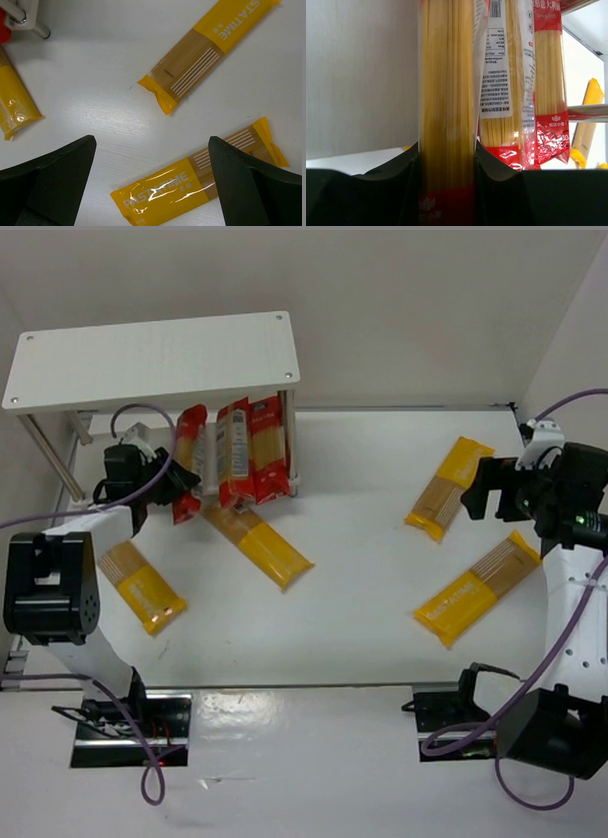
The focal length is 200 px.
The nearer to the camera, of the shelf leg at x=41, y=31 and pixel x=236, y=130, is pixel x=236, y=130.
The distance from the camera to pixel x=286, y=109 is 35.1 cm.
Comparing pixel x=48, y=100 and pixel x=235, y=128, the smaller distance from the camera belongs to pixel x=235, y=128.
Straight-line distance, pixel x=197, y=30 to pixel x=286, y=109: 22.3 cm.
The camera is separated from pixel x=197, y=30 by 38.5 cm.
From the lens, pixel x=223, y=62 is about 38.3 cm away.
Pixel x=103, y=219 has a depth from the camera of 39.0 cm.
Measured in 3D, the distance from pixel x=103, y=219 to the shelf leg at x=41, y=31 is 42.1 cm.
